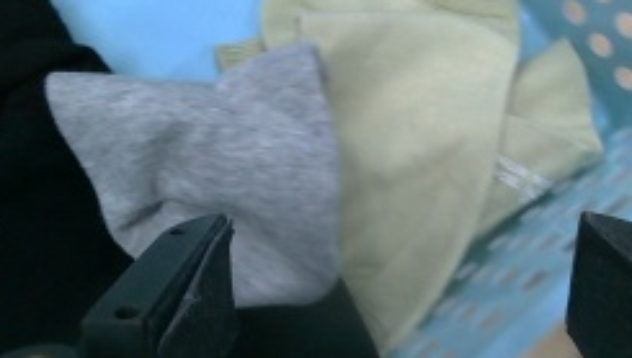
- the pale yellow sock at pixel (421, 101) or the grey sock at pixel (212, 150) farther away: pale yellow sock
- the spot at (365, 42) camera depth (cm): 19.2
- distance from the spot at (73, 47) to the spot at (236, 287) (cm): 9.3
